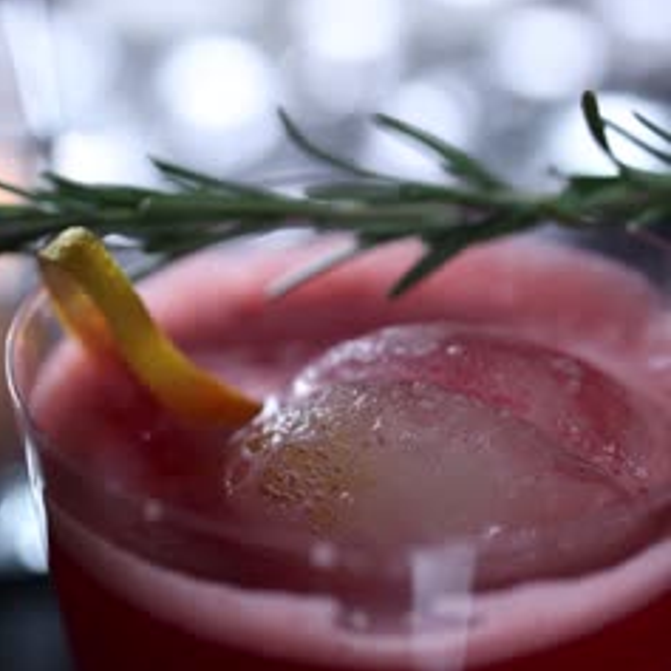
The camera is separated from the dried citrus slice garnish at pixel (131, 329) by 33.8cm.
